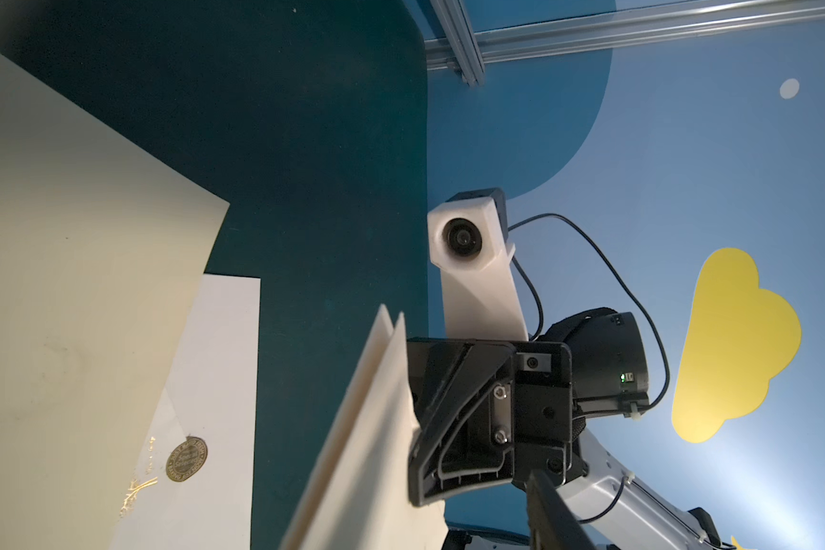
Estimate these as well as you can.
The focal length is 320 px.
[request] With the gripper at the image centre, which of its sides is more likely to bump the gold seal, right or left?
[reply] left
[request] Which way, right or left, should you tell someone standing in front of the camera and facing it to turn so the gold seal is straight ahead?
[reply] right
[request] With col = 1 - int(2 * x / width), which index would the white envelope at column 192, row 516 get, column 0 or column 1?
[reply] column 1
